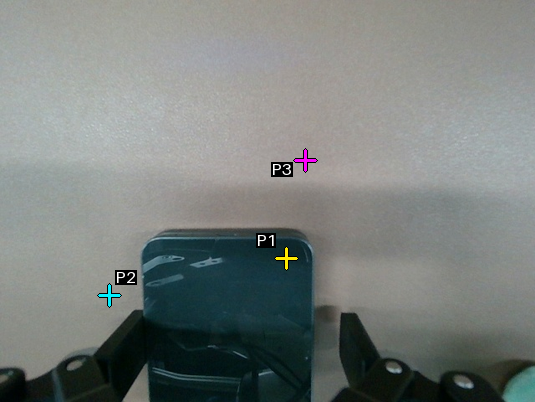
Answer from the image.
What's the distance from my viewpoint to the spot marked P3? Approx. 0.146 m
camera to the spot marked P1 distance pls Approx. 0.134 m
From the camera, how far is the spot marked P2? Approx. 0.153 m
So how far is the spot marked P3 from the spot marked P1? Approx. 0.044 m
